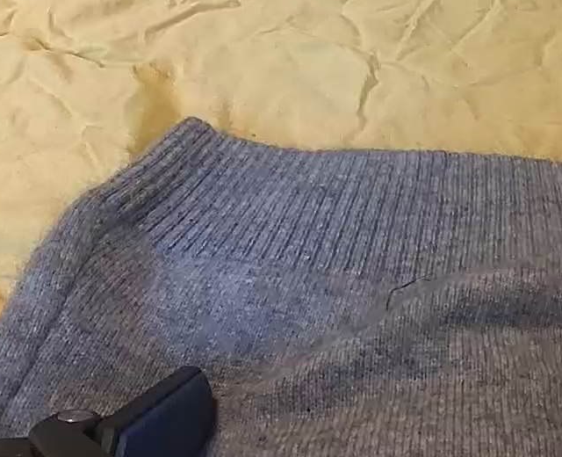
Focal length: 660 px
Prompt: What's the 3D distance the point at (21, 87) to the point at (472, 309) in cm? Round it.
Response: 23 centimeters.

Prompt: In terms of distance from the camera, does the point at (363, 141) exceed the point at (21, 87)?
Response: No.

Prompt: Does the point at (482, 54) fall at a range of less than 10 centimeters from the camera?
Response: No.

Prompt: What's the distance to the point at (472, 309) from the camera position in cm? Round it.
Response: 15 centimeters.

Prompt: What's the distance to the point at (519, 355) from the camera position in cm? Round it.
Response: 14 centimeters.

Prompt: the depth at the point at (531, 259) in cm? Round it.
Response: 17 centimeters.

Prompt: Tell me if the point at (491, 315) is nearer to the camera than 6 centimeters.
Response: No.

